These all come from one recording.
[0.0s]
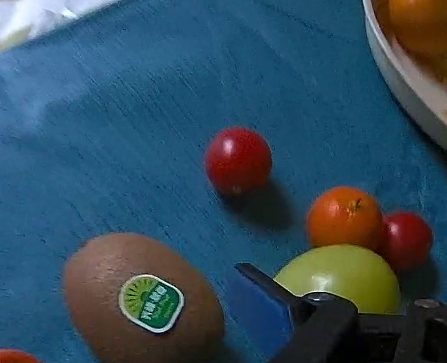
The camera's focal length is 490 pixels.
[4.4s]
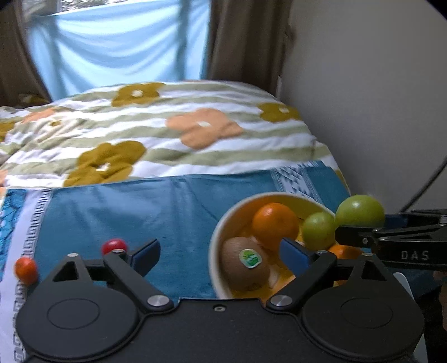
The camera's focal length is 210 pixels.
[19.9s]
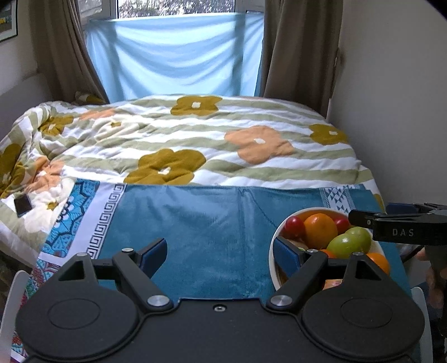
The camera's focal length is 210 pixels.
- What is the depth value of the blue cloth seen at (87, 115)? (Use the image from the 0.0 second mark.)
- 235 mm
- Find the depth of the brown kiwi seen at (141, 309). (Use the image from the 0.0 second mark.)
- 159 mm
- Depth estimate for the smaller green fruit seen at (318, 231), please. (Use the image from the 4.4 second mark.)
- 235 mm
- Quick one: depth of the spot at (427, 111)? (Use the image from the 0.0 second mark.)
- 264 mm
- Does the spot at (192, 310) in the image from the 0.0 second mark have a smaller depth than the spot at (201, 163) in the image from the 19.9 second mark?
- Yep
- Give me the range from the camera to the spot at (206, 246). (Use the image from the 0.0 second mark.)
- 218 mm
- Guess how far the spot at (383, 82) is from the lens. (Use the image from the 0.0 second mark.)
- 305 mm
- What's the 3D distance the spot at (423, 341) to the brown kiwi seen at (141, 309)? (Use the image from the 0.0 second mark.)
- 97 mm
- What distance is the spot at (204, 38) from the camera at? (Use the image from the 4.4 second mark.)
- 1154 mm
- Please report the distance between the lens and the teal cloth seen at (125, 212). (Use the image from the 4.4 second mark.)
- 274 mm
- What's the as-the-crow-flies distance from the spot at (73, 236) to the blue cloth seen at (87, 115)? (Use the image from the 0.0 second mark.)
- 66 mm
